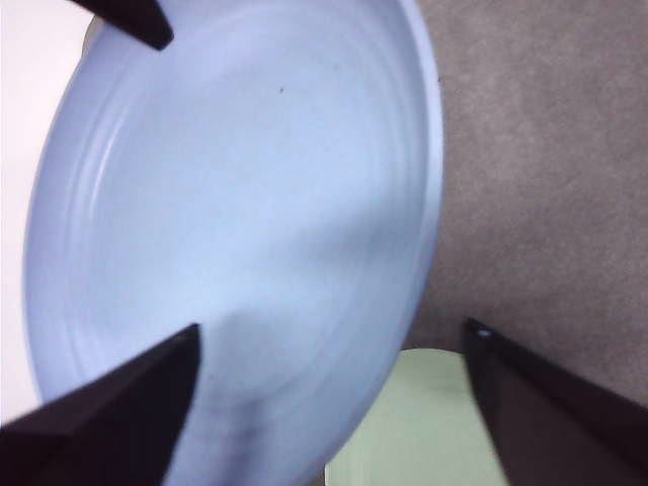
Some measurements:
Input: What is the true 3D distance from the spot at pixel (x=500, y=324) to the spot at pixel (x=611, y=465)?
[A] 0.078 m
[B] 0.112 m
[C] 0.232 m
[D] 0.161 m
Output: C
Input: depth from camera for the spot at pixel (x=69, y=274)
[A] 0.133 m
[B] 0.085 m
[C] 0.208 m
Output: C
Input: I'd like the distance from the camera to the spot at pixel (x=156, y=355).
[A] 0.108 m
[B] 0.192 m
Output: A
